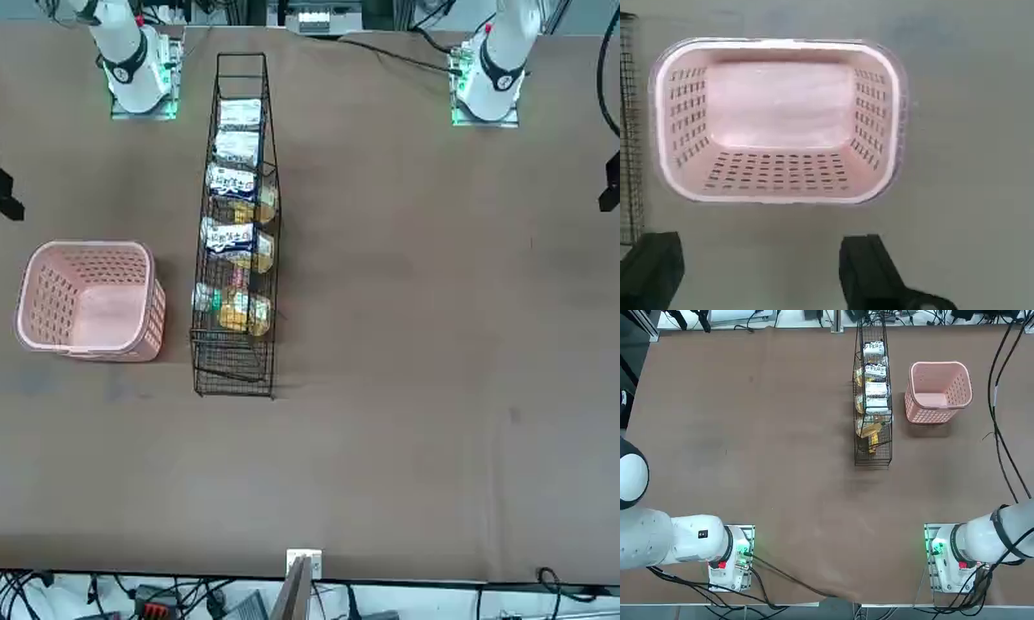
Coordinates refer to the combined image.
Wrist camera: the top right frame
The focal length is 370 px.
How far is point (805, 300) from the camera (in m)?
0.673
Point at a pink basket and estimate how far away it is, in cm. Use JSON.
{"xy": [781, 169], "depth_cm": 54.8}
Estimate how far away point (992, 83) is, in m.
0.589
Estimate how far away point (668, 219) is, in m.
0.643
